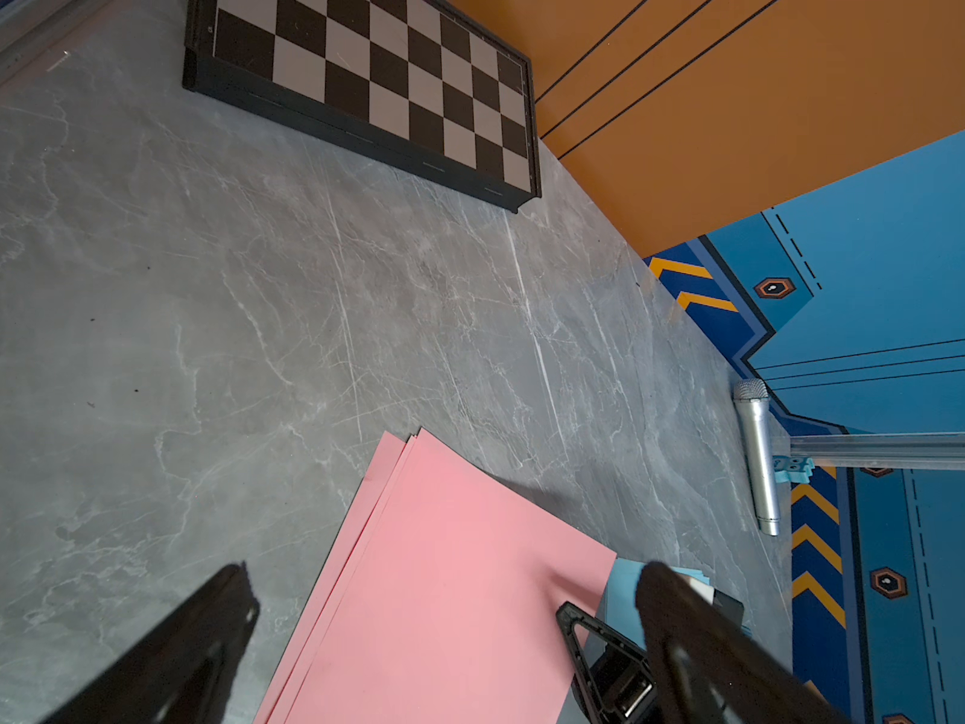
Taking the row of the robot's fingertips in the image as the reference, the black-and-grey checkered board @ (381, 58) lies above it.
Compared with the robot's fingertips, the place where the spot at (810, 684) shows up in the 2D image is lower.
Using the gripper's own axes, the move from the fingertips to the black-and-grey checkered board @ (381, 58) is 5.3cm left, 14.1cm up and 33.6cm forward.
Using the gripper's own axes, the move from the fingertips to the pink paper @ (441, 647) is 0.4cm left, 24.6cm down and 12.5cm forward.
